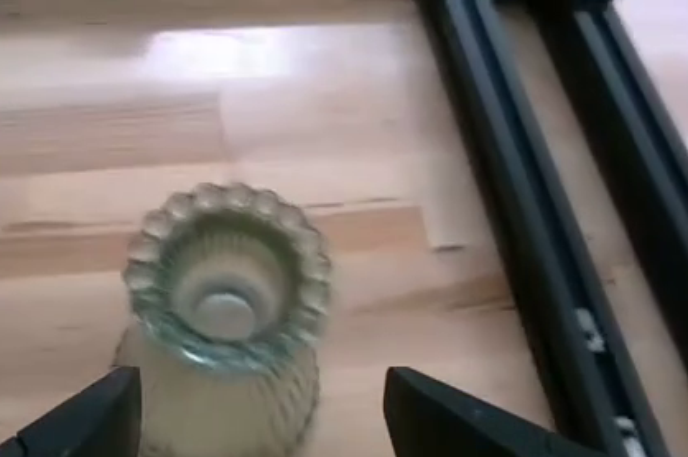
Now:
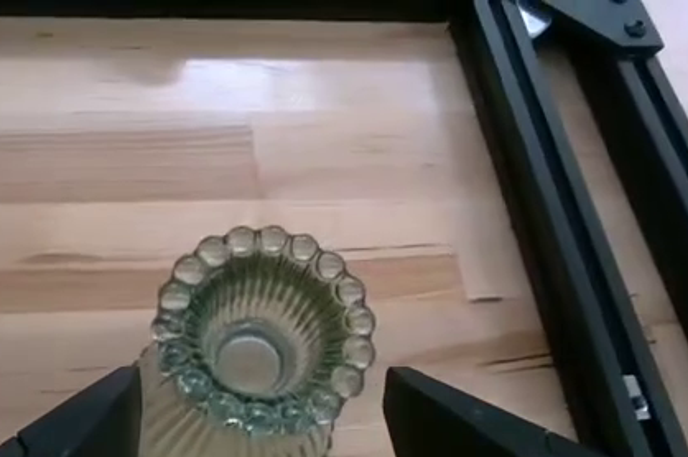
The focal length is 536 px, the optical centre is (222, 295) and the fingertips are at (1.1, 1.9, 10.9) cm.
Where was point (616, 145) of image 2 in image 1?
[574, 93]
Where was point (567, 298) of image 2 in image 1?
[524, 245]
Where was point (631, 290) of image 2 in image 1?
[587, 234]
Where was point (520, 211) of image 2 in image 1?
[480, 162]
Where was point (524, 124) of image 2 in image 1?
[481, 77]
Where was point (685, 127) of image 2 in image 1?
[639, 71]
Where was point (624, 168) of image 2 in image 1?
[583, 116]
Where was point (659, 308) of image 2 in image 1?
[618, 250]
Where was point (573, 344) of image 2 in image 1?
[531, 287]
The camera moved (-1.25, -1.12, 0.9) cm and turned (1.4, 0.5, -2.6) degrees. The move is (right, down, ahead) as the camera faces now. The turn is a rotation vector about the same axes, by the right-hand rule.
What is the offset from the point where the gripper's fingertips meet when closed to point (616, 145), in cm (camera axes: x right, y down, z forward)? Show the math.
Match in image 1: (574, 93)
Lens distortion: small
Without the rotation = (574, 93) rotated by (-1.4, -0.5, 2.6) degrees = (573, 125)
Shift in x = 573 - 616 = -43 px
Pixels from centre = 573 - 222 = 351 px
Depth = (focal length * move right - pixels from centre * move ahead) / shift = (536 * (-1.25) - 351 * 0.9) / (-43) = (-670 - 315.9) / (-43) = -985.9 / (-43) = 22.9 cm
Right of the camera: about 17.1 cm
Down from the camera: about -6.5 cm
Offset = (right, down, depth) - fingertips = (17.1, -6.5, 22.9) - (1.1, 1.9, 10.9) = (16.0, -8.4, 12.0) cm
If I closed now, would that point be between the fingertips? no
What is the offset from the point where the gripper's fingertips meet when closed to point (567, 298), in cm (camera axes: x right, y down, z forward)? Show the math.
Match in image 1: (524, 245)
Lens distortion: small
Without the rotation = (524, 245) rotated by (-1.4, -0.5, 2.6) degrees = (519, 272)
Shift in x = 519 - 567 = -48 px
Pixels from centre = 519 - 222 = 297 px
Depth = (focal length * move right - pixels from centre * move ahead) / shift = (536 * (-1.25) - 297 * 0.9) / (-48) = (-670 - 267.3) / (-48) = -937.3 / (-48) = 19.5 cm
Right of the camera = (x - centre x) * depth / focal length = (567 - 222) * 19.5 / 536 = 12.6 cm
Down from the camera = (y - centre y) * depth / focal length = (298 - 295) * 19.5 / 536 = 0.1 cm
Offset = (right, down, depth) - fingertips = (12.6, 0.1, 19.5) - (1.1, 1.9, 10.9) = (11.5, -1.8, 8.6) cm
If I closed now, would that point be between the fingertips? no
